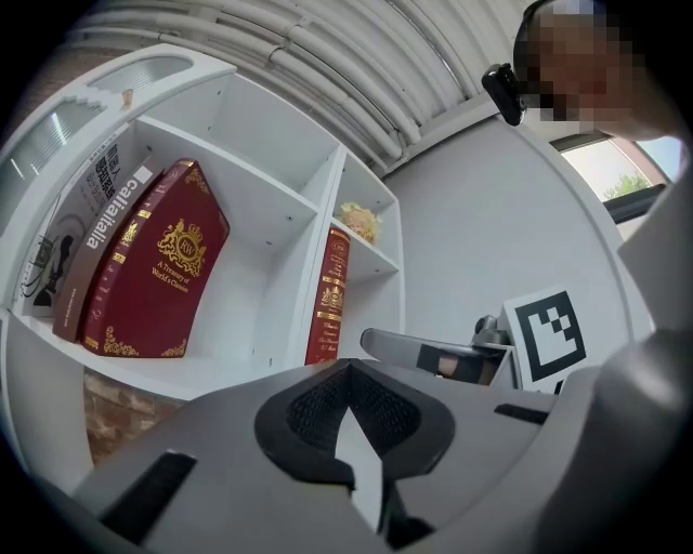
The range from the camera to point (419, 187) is 38.9 inches.
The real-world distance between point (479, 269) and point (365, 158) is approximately 46.5 inches.
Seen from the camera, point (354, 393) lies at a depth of 3.8 inches.
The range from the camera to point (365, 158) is 45.8 inches.
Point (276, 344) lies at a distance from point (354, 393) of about 7.2 inches.
